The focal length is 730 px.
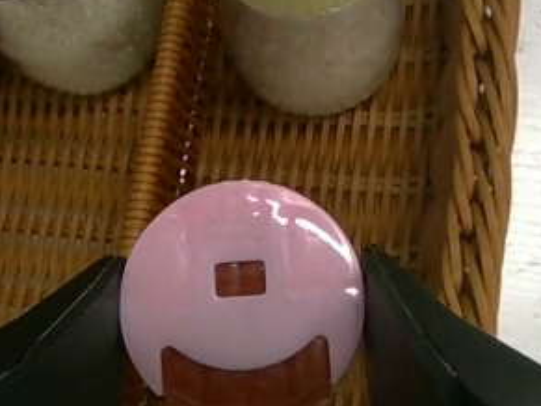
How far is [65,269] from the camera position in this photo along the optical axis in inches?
10.68

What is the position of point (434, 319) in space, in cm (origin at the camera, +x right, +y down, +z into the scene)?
(2.3, 1.6, 10.4)

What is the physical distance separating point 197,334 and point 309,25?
0.10 m

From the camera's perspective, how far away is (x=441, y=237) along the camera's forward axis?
8.49 inches

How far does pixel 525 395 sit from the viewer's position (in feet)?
0.25

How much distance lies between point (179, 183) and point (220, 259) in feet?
0.40

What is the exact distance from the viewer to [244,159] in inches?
10.69

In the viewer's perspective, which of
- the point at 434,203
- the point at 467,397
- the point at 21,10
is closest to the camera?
the point at 467,397

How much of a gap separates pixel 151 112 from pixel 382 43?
78 mm

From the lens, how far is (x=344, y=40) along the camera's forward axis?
215 mm

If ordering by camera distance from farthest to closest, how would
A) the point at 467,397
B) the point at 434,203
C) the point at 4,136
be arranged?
the point at 4,136 > the point at 434,203 > the point at 467,397

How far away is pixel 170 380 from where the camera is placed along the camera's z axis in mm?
131

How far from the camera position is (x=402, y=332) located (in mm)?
102

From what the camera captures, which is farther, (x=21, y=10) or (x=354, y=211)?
(x=354, y=211)

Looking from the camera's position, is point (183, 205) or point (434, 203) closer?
point (183, 205)

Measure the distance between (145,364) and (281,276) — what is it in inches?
1.15

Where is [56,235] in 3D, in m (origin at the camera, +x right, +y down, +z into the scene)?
(-0.080, 0.012, 0.273)

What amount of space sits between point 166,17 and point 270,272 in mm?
125

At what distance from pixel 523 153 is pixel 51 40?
171mm

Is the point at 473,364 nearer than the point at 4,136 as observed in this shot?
Yes

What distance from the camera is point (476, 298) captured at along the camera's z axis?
20.1 centimetres

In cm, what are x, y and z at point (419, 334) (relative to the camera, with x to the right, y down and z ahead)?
(2.0, 1.7, 9.9)

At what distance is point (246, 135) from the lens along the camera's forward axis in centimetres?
27.1
